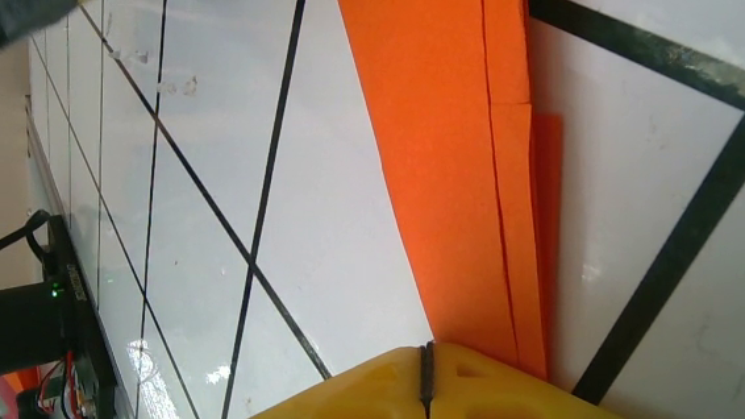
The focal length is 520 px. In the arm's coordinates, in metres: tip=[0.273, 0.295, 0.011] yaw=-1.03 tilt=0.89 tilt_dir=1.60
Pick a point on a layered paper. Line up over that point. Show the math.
Layered paper: pixel (432, 61)
Going straight down, the gripper lands at: (452, 367)
Error right in the image ≈ 0.002 m
Error up in the image ≈ 0.056 m
Image right, in the arm's axes = (cos(yaw), sin(yaw)) = (cos(-1.03), sin(-1.03)) = (0.515, -0.857)
Image up, in the arm's axes = (-sin(yaw), cos(yaw)) = (0.857, 0.515)
Move = error right * image right + error up * image up = 0.002 * (0.515, -0.857) + 0.056 * (0.857, 0.515) = (0.049, 0.027) m
Target = tip + move = (0.273, 0.295) + (0.049, 0.027) = (0.322, 0.322) m
Length of the move = sqrt(0.049^2 + 0.027^2) = 0.056 m
Lined up before moving (within 0.02 m)? 0.056 >= 0.02, so no
